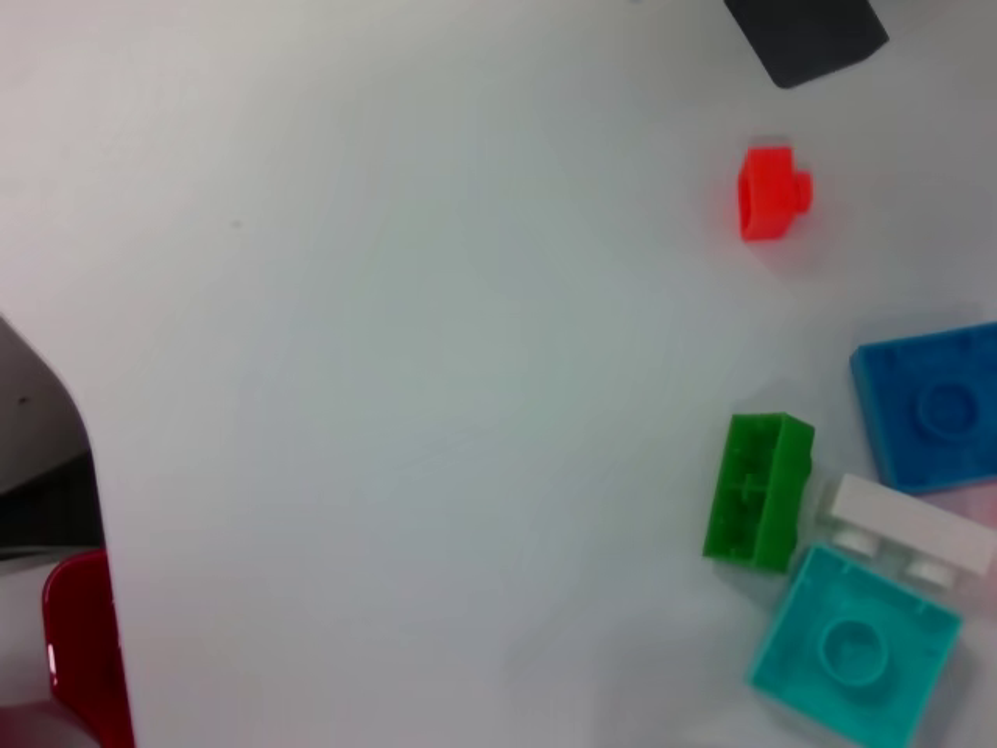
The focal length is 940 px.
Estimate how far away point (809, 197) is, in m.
0.21
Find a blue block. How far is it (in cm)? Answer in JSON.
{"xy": [857, 647], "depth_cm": 18.9}
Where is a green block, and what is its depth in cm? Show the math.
Position in the image: (767, 452)
Endpoints: (746, 564), (777, 413)
Apparent size = √((777 - 746)² + (564 - 413)²) = 154 px
True size ≈ 3.2 cm
Distance = focal length · true size / apparent size = 940 · 3.2 / 154 = 19.5 cm
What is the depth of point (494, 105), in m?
0.23
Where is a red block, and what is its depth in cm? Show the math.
Position in the image: (773, 190)
Endpoints: (775, 147), (775, 237)
Apparent size = 237 - 147 = 90 px
True size ≈ 2.0 cm
Distance = focal length · true size / apparent size = 940 · 2.0 / 90 = 20.9 cm
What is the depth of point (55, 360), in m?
0.23
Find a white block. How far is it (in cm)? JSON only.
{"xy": [946, 544], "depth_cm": 18.7}
